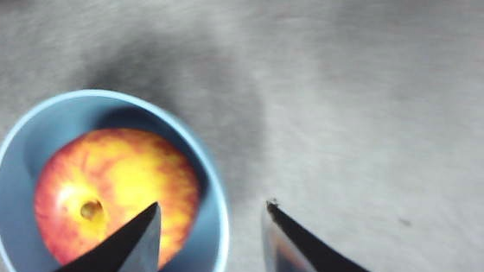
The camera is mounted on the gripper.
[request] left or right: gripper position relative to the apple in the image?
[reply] right
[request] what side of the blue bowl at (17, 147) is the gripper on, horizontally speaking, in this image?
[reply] right
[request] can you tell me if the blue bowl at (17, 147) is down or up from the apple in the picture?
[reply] up
